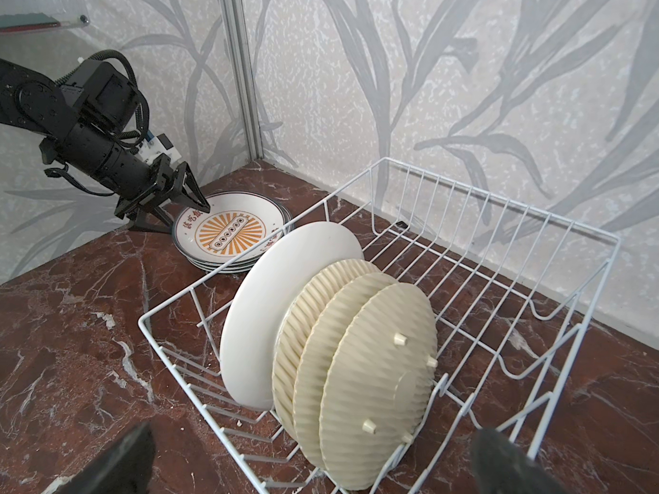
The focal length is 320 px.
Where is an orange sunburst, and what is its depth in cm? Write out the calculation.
Position in the image: (229, 232)
Endpoints: (202, 247), (257, 217)
Apparent span = sqrt((257 - 202)**2 + (247 - 217)**2) = 63 px
Actual span ~ 11.6 cm
Depth = focal length * actual span / apparent span = 320 * 11.6 / 63 = 58.9 cm
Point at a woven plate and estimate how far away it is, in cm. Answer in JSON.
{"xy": [378, 386], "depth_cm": 26.0}
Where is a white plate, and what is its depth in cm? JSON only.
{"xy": [321, 243], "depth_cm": 31.1}
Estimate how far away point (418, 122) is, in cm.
53.4
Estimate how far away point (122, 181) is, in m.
0.446
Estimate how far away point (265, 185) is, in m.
0.748
